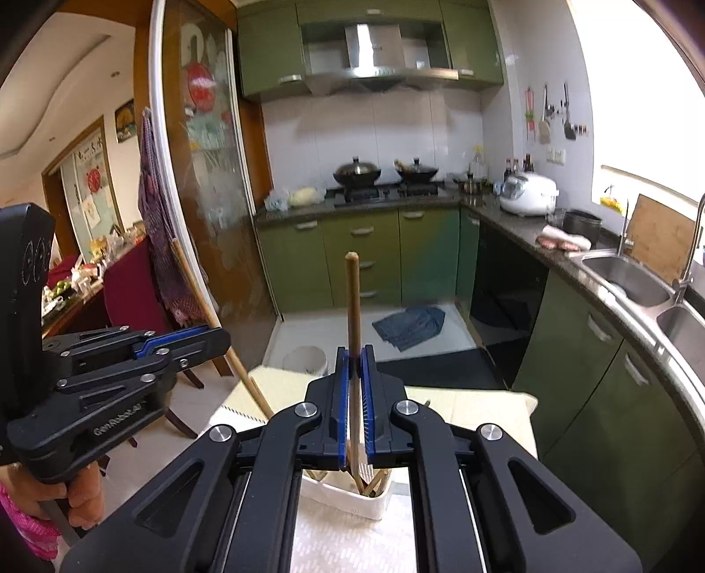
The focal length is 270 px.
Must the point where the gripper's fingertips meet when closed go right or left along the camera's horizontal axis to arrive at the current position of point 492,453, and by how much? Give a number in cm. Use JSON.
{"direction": "right", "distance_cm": 3.7}

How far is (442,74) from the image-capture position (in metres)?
1.171

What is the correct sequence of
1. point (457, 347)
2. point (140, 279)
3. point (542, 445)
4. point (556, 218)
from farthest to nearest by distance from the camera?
point (457, 347)
point (556, 218)
point (140, 279)
point (542, 445)

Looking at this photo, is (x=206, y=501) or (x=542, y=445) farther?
(x=542, y=445)

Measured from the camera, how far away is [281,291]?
1857mm

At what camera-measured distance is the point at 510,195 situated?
1.142 metres

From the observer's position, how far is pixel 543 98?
99.5 cm

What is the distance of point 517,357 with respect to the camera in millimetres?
1038

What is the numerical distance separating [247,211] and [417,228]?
105.3cm

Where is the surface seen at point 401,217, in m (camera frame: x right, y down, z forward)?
(0.310, -0.445, 1.577)

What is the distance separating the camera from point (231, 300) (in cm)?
126.8

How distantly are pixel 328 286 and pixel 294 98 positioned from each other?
1457 millimetres

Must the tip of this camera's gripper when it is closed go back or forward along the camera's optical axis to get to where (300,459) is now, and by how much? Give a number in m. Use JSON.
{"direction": "back", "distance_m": 0.063}

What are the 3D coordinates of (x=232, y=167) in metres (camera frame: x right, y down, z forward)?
(-0.671, -0.708, 1.338)

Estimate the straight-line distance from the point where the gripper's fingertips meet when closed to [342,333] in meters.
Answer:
1.709

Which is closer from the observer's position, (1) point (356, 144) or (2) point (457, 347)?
(2) point (457, 347)

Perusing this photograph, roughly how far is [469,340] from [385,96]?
1.845m

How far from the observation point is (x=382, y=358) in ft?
5.189

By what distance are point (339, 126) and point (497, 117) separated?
1196mm

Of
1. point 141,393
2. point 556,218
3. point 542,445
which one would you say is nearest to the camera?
point 141,393

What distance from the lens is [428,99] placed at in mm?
1644

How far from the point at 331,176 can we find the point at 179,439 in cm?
204.7

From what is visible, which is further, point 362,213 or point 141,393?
point 362,213

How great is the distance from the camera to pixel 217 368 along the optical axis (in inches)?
59.21

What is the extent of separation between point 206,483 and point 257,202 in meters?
1.828

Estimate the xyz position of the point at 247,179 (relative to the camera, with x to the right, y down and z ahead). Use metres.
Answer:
(-0.637, -0.696, 1.507)

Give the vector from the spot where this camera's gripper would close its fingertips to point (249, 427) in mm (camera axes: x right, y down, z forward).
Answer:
(-197, 228, 324)
